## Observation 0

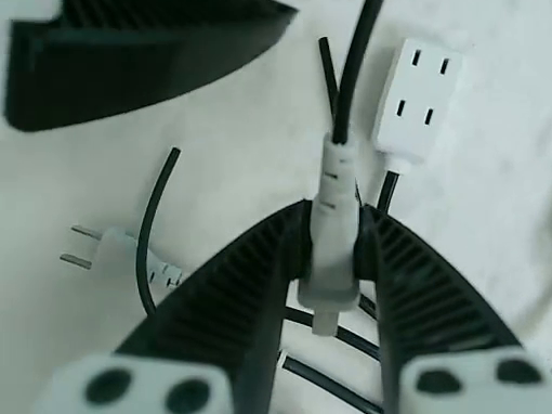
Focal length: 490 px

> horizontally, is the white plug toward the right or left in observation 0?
right
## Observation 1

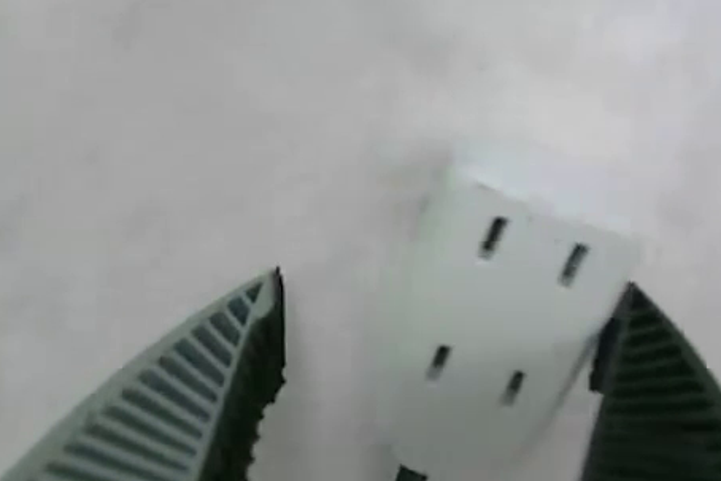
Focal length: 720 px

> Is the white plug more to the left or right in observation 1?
right
